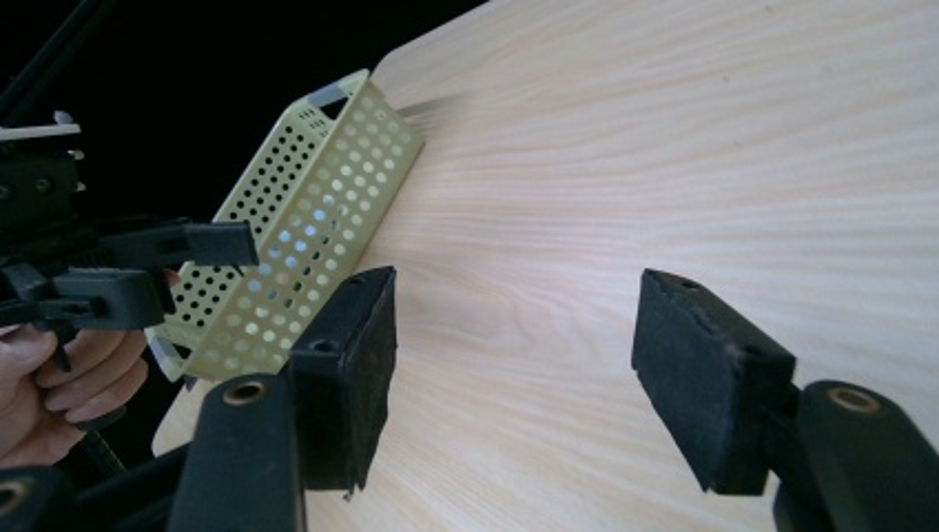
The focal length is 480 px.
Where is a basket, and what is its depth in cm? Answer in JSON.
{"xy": [315, 191], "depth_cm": 39.7}
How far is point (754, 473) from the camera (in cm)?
7.2
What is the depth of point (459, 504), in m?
0.232
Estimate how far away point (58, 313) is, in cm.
19.3
